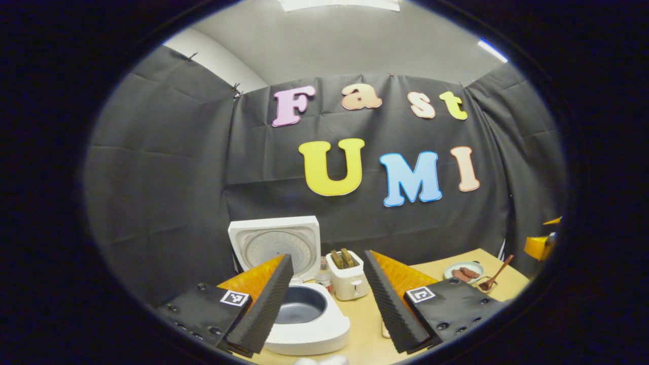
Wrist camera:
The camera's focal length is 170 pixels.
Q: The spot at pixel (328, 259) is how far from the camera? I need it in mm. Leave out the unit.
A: 618
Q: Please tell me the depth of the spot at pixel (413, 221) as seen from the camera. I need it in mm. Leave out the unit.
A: 766
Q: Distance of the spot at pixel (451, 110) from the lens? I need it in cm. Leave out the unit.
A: 76.2
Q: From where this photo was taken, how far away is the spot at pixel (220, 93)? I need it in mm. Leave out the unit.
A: 833
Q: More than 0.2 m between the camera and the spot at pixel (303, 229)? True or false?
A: true
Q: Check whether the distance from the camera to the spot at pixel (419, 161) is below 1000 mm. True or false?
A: true
